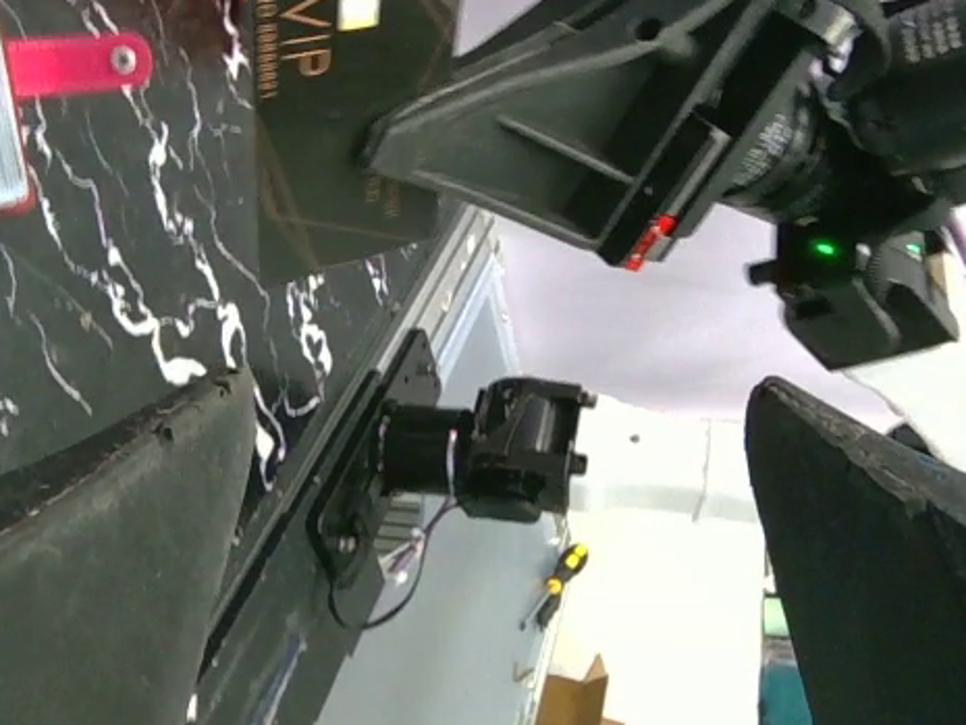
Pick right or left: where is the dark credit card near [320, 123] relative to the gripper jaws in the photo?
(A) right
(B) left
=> B
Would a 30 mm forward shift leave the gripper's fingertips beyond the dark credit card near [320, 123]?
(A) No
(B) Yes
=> A
